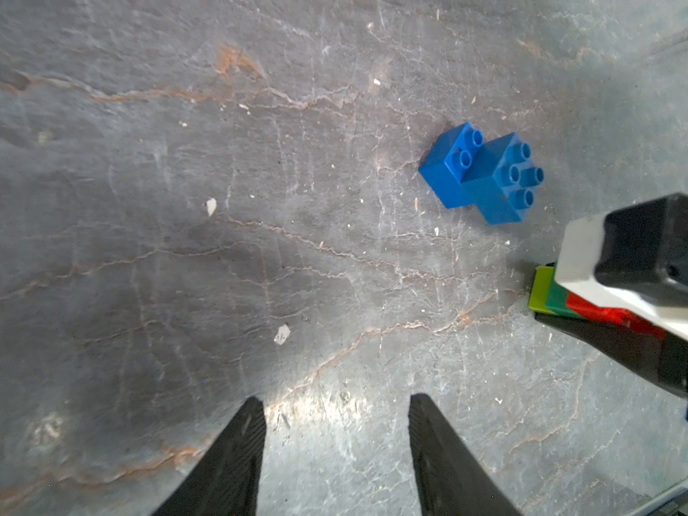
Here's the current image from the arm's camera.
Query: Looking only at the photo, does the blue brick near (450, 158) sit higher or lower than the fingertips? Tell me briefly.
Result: In the photo, the blue brick near (450, 158) appears higher than the fingertips.
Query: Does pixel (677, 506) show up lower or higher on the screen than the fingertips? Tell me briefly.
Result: In the picture, pixel (677, 506) appears lower than the fingertips.
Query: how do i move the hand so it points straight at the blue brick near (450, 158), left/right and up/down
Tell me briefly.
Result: Shift it 2.5 inches to the right and 2.4 inches up.
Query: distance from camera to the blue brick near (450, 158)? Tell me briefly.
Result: Maybe 6.1 inches.
